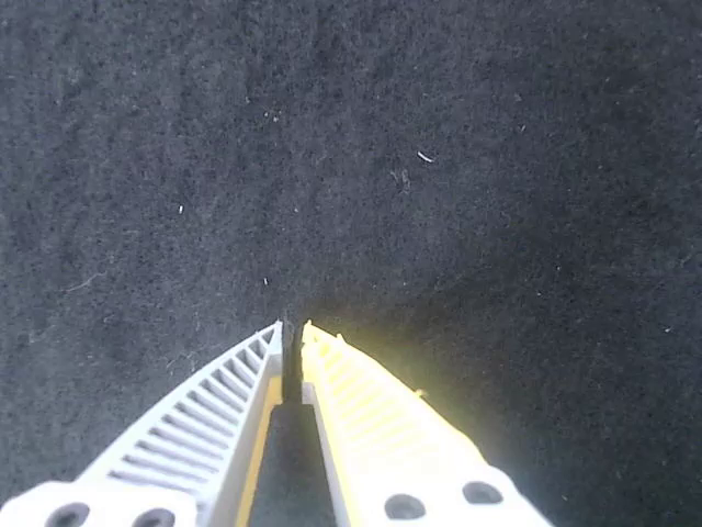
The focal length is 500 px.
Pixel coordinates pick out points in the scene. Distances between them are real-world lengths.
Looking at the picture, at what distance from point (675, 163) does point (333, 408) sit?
11.1 cm

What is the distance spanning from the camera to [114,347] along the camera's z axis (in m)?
0.134

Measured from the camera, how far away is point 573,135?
5.27 inches

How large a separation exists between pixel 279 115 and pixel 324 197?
0.026 metres

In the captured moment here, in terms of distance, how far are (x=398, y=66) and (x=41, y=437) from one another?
0.454ft

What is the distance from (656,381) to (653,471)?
0.075 feet

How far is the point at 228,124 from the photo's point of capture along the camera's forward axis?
0.137 metres

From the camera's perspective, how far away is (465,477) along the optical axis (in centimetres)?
7.4

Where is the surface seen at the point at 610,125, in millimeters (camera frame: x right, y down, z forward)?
(72, -35, 134)

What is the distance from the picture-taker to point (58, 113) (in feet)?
0.454

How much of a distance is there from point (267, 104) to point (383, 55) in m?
0.035

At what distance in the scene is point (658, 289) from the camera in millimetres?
130

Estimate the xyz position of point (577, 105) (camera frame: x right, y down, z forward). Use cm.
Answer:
(6.4, -4.0, 13.4)

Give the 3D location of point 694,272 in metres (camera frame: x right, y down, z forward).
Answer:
(0.094, 0.004, 0.131)

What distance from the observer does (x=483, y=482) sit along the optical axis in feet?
0.239

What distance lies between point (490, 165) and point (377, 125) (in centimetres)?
3.2

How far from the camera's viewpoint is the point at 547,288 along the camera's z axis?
13.1cm

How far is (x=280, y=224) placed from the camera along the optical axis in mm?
134
